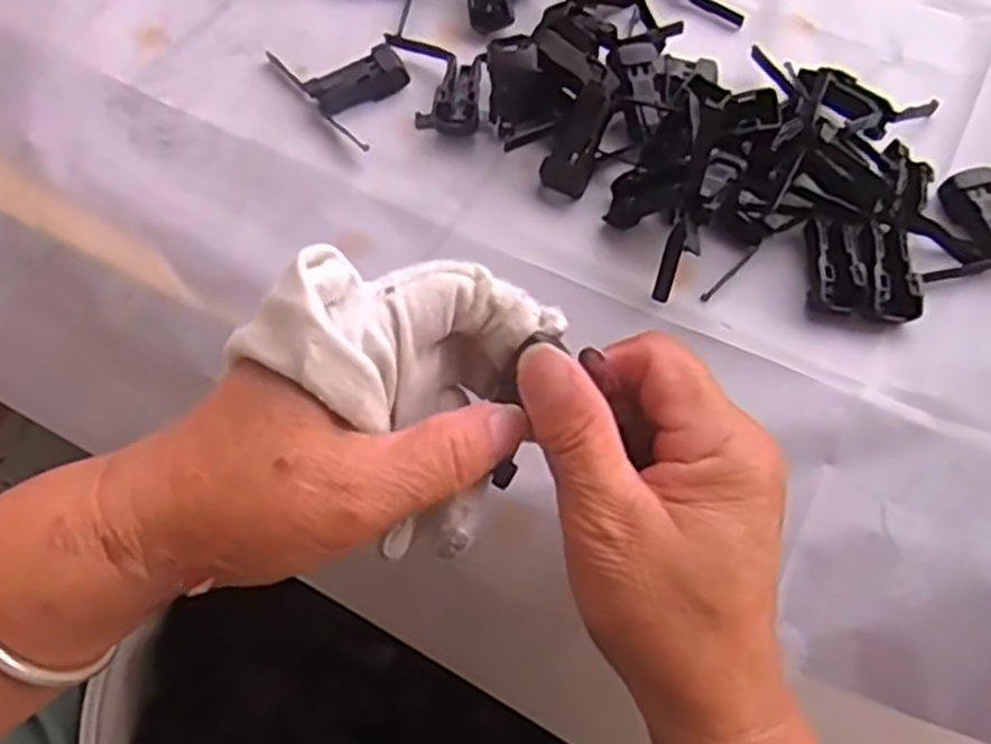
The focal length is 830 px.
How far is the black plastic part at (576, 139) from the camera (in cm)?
36.9
